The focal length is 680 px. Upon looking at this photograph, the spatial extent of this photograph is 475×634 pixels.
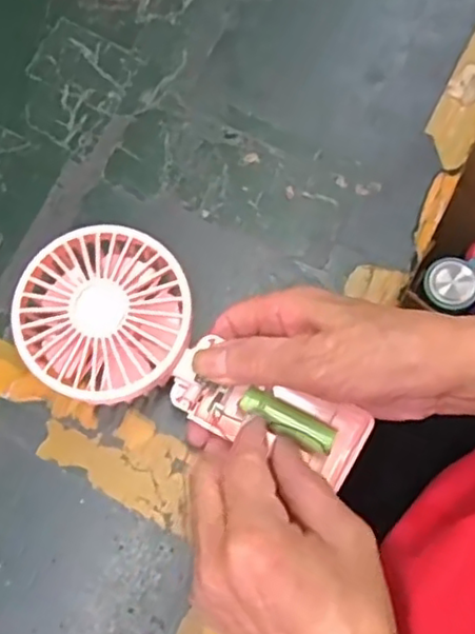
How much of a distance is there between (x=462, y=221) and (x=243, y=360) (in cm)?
73.0

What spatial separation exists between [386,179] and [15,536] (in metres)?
0.285

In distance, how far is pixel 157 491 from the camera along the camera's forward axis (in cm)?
34.9

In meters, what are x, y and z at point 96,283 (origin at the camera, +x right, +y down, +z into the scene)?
(-0.070, -0.015, 0.334)

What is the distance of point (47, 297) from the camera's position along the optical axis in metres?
0.334

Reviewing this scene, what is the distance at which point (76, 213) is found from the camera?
0.389 metres

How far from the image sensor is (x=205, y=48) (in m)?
0.430

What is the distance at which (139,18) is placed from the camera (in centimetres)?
43.1

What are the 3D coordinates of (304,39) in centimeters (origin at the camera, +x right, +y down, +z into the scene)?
(3.9, -16.6, 43.2)

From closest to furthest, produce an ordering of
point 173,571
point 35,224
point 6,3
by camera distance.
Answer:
point 173,571, point 35,224, point 6,3

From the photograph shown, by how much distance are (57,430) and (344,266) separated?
0.183m

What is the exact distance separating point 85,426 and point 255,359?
10.8 cm

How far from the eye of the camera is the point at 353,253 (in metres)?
0.395

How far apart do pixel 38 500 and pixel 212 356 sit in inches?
4.71

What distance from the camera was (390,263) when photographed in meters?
0.392

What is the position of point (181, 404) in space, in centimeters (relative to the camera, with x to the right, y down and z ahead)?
(-2.9, 4.5, 34.1)

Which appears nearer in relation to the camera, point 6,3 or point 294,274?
point 294,274

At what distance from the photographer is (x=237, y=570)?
25.5 cm

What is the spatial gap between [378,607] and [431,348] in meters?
0.108

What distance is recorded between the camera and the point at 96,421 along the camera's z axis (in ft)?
1.175

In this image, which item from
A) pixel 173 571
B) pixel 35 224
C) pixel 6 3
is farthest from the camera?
pixel 6 3

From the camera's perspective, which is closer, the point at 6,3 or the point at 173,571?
the point at 173,571
